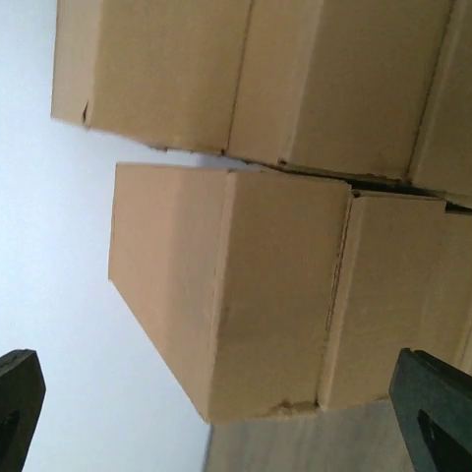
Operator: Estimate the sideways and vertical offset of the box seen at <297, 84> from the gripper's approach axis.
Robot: 2.6 centimeters to the right; 6.3 centimeters up.
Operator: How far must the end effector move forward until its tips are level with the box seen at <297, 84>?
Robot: 6.6 centimeters.
